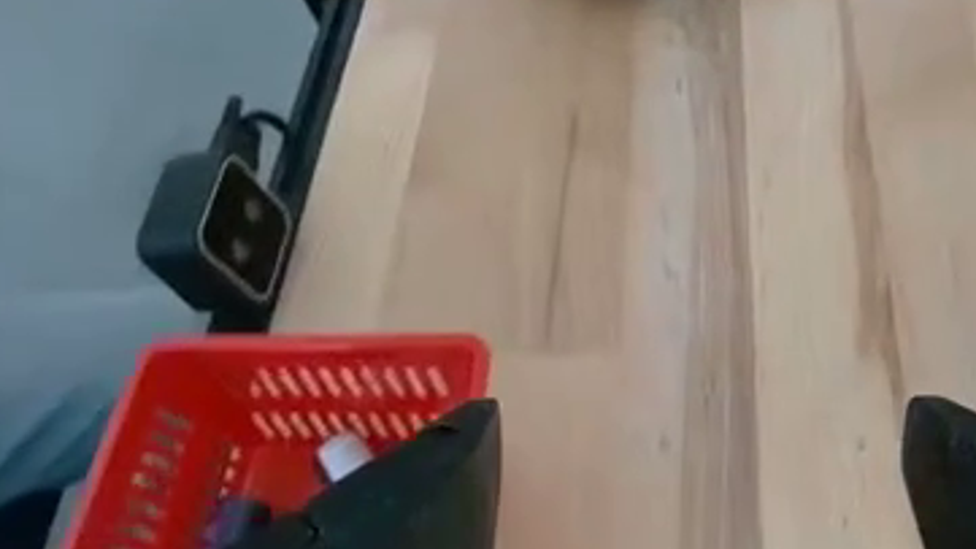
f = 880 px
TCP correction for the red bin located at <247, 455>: 13.7 centimetres left, 10.4 centimetres down
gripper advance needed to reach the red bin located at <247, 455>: 16.3 centimetres
